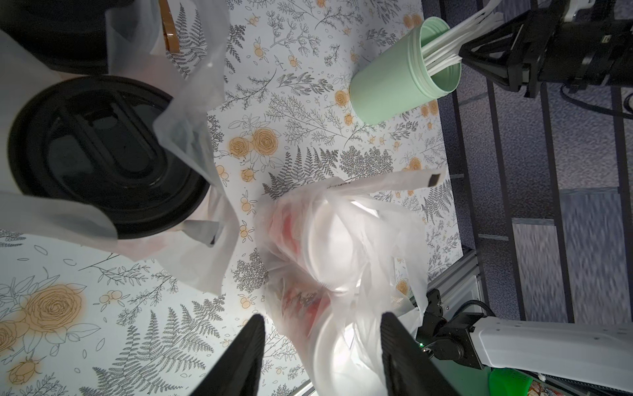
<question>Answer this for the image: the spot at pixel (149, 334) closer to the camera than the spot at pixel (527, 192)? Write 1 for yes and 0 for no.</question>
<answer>1</answer>
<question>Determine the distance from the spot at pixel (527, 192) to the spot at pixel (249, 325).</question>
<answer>27.2 inches</answer>
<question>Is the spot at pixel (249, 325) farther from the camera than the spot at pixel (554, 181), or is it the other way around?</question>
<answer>The spot at pixel (554, 181)</answer>
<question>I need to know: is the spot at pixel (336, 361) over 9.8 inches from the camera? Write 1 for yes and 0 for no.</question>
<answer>0</answer>
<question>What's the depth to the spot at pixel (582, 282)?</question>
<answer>19.3 inches</answer>
